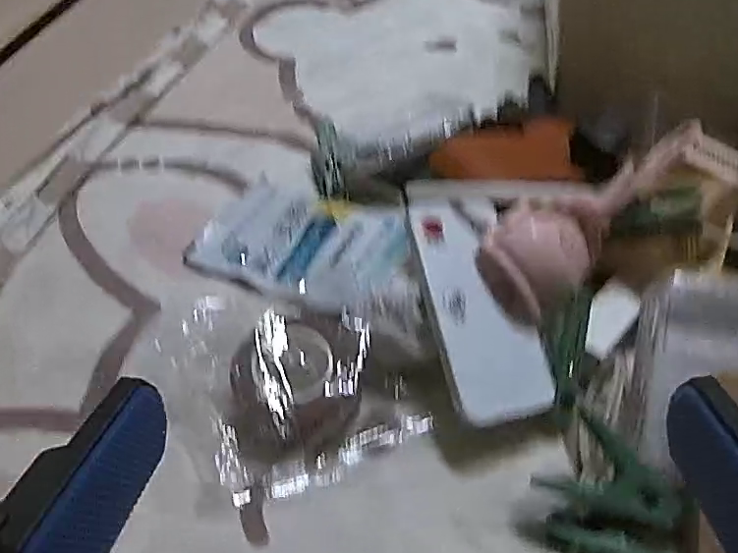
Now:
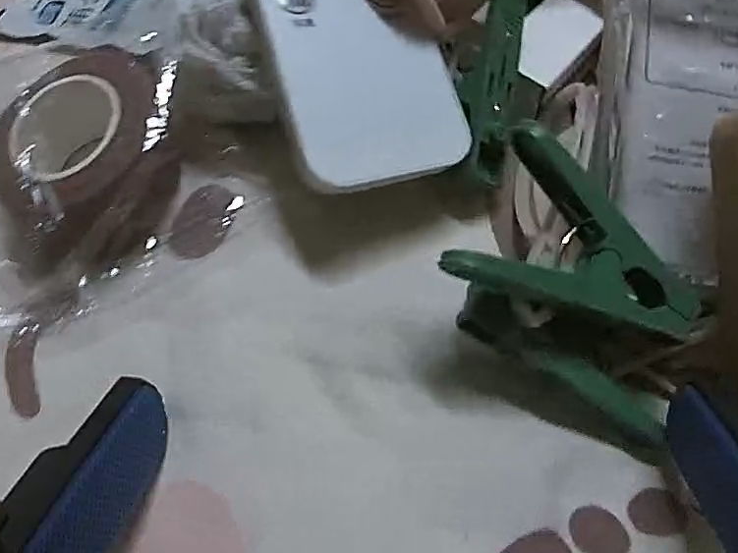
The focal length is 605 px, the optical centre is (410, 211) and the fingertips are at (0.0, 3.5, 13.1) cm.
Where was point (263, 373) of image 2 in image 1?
[424, 528]
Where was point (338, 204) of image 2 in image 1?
[476, 431]
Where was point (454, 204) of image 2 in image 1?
[542, 430]
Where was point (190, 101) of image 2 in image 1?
[375, 356]
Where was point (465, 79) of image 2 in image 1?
[552, 350]
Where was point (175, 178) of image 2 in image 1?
[359, 403]
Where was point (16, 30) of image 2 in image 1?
[208, 265]
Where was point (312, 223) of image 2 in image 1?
[453, 439]
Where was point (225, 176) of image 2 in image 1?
[391, 402]
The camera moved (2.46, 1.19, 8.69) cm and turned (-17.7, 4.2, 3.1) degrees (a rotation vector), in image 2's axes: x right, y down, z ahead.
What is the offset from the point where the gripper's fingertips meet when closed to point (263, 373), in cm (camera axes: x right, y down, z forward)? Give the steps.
Match in image 1: (424, 528)
Lens distortion: too large to triangulate
Depth by eye ≈ 11.6 cm
Right of the camera ≈ -3.0 cm
Down from the camera ≈ 3.3 cm
From the fingertips = (right, down, depth) − fingertips = (-3.0, 3.3, 11.6) − (0.0, 3.5, 13.1) = (-3.0, -0.2, -1.5) cm
Is that point where the fingertips would close? maybe
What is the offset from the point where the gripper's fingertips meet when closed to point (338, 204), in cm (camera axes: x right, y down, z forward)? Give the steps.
Match in image 1: (476, 431)
Lens distortion: small
Corrected for the turn = (476, 431) rotated by (17.7, -4.2, -3.1) degrees = (435, 232)
Disparity in x = 435 − 338 = 97 px
Pixels from centre = 435 − 410 = 25 px
Depth = (focal length × move right − pixels from centre × move ahead) ÷ disparity = (605 × 2.46 − 25 × 8.69) ÷ 97 = (1488.3 − 217.25) ÷ 97 = 1271.05 ÷ 97 = 13.1 cm
Right of the camera = (x − centre x) × depth ÷ focal length = (338 − 410) × 13.1 ÷ 605 = -1.6 cm
Down from the camera = (y − centre y) × depth ÷ focal length = (204 − 211) × 13.1 ÷ 605 = -0.2 cm
From the fingertips = (right, down, depth) − fingertips = (-1.6, -0.2, 13.1) − (0.0, 3.5, 13.1) = (-1.6, -3.7, 0.0) cm
Is that point where the fingertips would close? no
